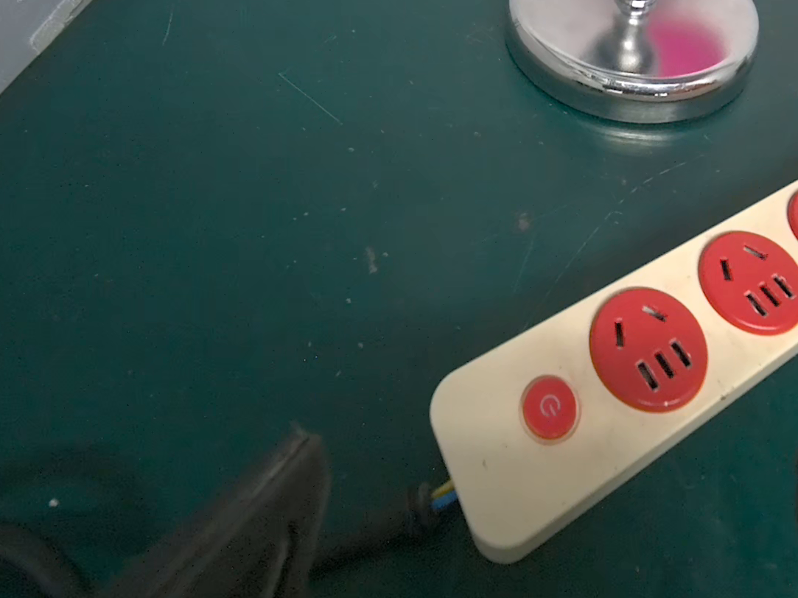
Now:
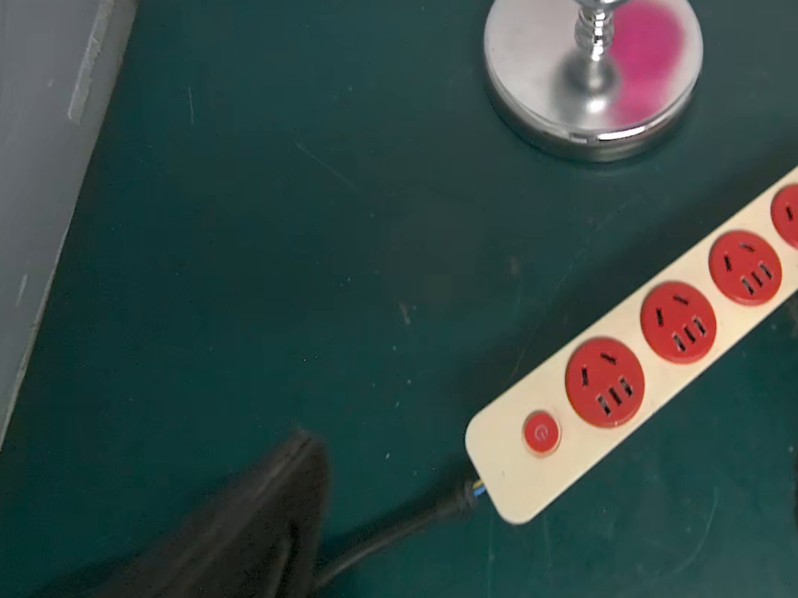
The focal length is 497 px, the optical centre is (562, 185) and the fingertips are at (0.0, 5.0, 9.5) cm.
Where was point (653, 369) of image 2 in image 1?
[719, 336]
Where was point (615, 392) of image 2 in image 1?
[664, 360]
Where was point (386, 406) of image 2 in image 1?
[322, 375]
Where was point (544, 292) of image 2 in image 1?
[560, 252]
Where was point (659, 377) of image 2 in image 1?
[728, 348]
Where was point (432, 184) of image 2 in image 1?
[431, 127]
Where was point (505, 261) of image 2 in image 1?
[511, 215]
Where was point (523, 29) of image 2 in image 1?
out of view
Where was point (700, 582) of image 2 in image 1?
out of view
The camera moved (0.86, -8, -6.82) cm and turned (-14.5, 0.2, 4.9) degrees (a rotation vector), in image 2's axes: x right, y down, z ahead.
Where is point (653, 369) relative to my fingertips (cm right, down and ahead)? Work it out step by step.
Same point in image 1: (719, 336)
Lens distortion: small
Without the rotation = (719, 336) rotated by (14.5, -0.2, -4.9) degrees = (718, 193)
Disparity in y = 193 − 369 = -176 px
Pixels from centre = 193 − 185 = 8 px
Depth = (focal length × move down − pixels from centre × move ahead) ÷ disparity = (497 × (-8) − 8 × (-6.82)) ÷ (-176) = (-3976 − (-54.56)) ÷ (-176) = -3921.44 ÷ (-176) = 22.3 cm
Right of the camera ≈ 4.1 cm
Down from the camera ≈ 7.8 cm
From the fingertips = (right, down, depth) − fingertips = (4.1, 7.8, 22.3) − (0.0, 5.0, 9.5) = (4.1, 2.8, 12.8) cm
Between the fingers? no
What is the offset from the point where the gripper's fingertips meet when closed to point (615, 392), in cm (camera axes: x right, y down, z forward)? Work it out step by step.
Same point in image 1: (664, 360)
Lens distortion: small
Without the rotation = (664, 360) rotated by (14.5, -0.2, -4.9) degrees = (666, 219)
Disparity in y = 219 − 392 = -173 px
Pixels from centre = 219 − 185 = 34 px
Depth = (focal length × move down − pixels from centre × move ahead) ÷ disparity = (497 × (-8) − 34 × (-6.82)) ÷ (-173) = (-3976 − (-231.88)) ÷ (-173) = -3744.12 ÷ (-173) = 21.6 cm
Right of the camera ≈ 2.3 cm
Down from the camera ≈ 8.5 cm
From the fingertips = (right, down, depth) − fingertips = (2.3, 8.5, 21.6) − (0.0, 5.0, 9.5) = (2.3, 3.5, 12.1) cm
Between the fingers? no
